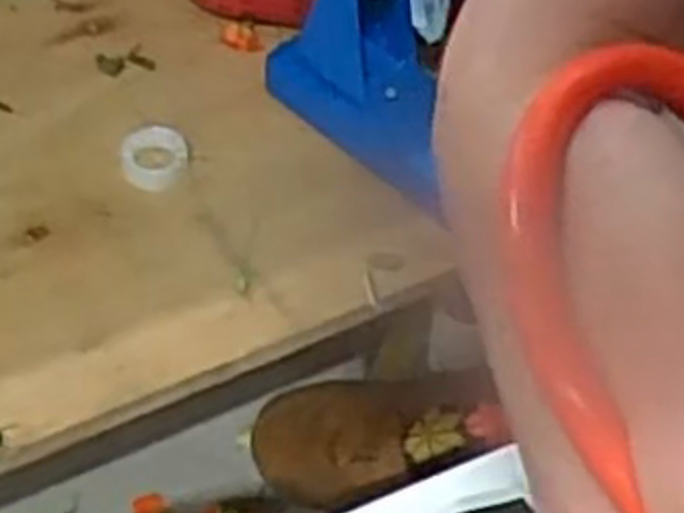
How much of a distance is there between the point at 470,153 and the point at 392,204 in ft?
1.665

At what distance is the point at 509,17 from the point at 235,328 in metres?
0.451

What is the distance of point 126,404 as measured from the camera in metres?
0.655

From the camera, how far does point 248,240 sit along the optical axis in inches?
28.56

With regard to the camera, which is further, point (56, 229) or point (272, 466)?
point (272, 466)

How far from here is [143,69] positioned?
0.795 meters

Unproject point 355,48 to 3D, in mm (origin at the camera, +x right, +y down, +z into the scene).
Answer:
(7, -113, 728)

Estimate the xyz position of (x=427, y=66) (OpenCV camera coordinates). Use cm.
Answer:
(4.9, -10.9, 76.9)

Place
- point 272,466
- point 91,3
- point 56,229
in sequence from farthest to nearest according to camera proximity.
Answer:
point 272,466 → point 91,3 → point 56,229

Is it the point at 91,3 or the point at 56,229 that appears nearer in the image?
the point at 56,229

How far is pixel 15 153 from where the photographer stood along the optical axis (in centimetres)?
75.7

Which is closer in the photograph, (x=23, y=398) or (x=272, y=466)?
(x=23, y=398)

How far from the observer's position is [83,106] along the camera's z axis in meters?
0.783

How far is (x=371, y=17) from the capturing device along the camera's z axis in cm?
74.8

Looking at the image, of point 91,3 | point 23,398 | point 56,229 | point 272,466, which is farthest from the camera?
point 272,466

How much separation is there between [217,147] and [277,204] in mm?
55

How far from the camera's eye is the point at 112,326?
2.245 ft

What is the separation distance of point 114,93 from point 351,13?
166 millimetres

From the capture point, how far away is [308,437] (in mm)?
918

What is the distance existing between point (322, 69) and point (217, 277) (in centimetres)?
14.5

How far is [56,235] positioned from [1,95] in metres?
0.116

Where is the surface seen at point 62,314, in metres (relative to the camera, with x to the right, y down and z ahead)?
(-0.147, 0.030, 0.688)

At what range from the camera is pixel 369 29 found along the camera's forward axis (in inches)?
29.63
